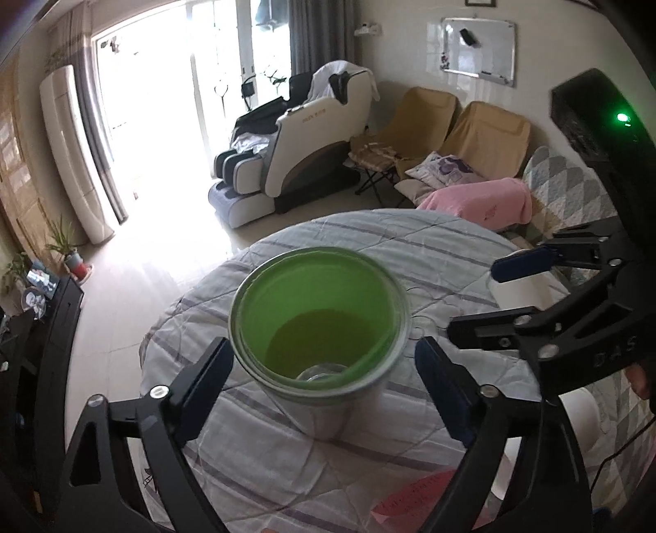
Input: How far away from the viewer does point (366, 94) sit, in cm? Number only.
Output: 155.5
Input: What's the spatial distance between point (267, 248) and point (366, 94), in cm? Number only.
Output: 183.9
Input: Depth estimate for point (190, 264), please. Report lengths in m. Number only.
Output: 1.391
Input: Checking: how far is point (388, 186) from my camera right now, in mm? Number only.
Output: 1721
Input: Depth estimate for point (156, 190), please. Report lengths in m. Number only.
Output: 2.275
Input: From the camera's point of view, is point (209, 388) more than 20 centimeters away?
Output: No
